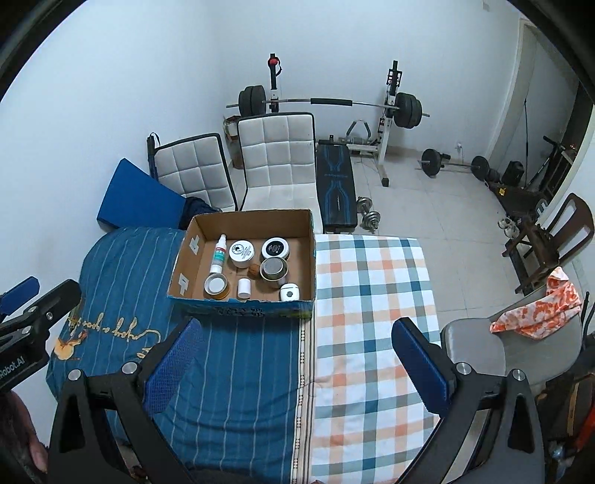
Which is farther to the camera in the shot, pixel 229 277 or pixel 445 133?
pixel 445 133

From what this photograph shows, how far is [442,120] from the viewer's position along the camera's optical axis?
5.595 ft

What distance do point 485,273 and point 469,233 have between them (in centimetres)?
38.8

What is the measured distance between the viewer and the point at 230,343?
0.49 meters

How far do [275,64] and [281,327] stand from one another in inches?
70.12

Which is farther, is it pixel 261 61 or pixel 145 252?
pixel 261 61

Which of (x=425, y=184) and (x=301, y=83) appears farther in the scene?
(x=425, y=184)

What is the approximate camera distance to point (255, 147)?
1078 mm

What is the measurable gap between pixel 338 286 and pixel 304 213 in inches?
8.05

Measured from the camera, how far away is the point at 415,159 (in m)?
2.11

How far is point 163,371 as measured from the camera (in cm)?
7.0

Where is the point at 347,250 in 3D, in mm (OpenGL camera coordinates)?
(142, 5, -622)

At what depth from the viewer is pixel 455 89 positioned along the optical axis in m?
1.38

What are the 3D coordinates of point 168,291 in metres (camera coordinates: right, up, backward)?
(-0.286, -0.088, -0.455)

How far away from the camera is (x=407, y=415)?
0.37m

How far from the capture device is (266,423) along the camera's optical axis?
1.245 feet

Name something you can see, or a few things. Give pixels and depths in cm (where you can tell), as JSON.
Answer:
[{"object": "checked blanket", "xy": [372, 298], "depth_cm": 54.0}, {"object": "grey chair", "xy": [475, 346], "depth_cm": 65.9}, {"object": "wooden chair", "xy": [550, 238]}]

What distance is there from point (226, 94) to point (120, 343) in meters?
2.07
